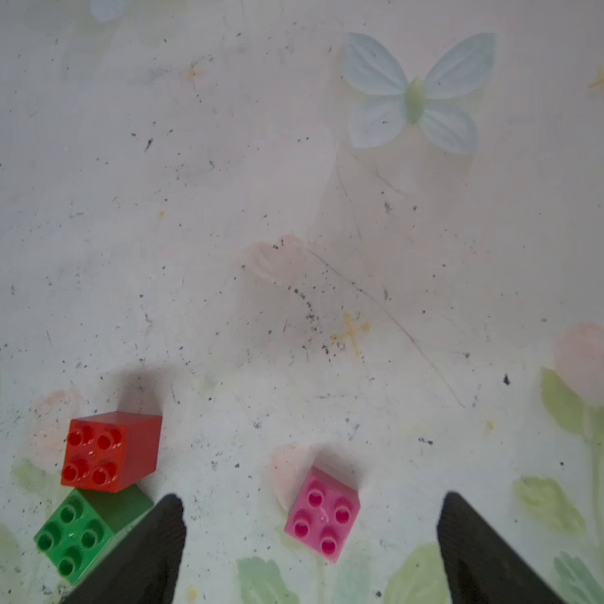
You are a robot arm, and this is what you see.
The depth of the pink lego brick at 324,510 is 185 millimetres.
For the pink lego brick at 324,510, the width is 32 millimetres.
